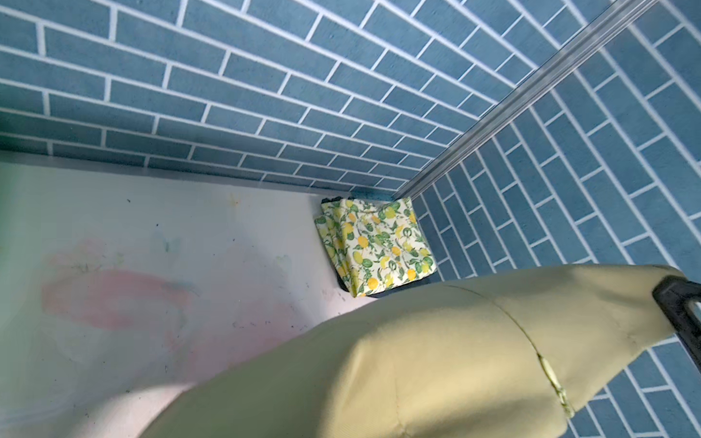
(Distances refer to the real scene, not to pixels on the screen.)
The spot at pixel (242, 264) lies at a distance from the spot at pixel (83, 110) of about 11 in.
Between the spot at pixel (453, 86) and the spot at pixel (266, 67), the greater distance from the camera belongs to the spot at pixel (453, 86).
In this photo, of the spot at pixel (34, 117) and the spot at pixel (242, 264), the more distant one is the spot at pixel (242, 264).
The depth at the spot at pixel (83, 110) is 15 in.
Relative to the camera, the spot at pixel (111, 371) sits at a depth of 13 in.
From the spot at pixel (34, 117) to the spot at pixel (111, 371) it is 12 in.
The spot at pixel (266, 67) lies at a distance from the spot at pixel (453, 86) of about 14 in.
In this image, the depth of the spot at pixel (669, 221) is roughly 23 in.
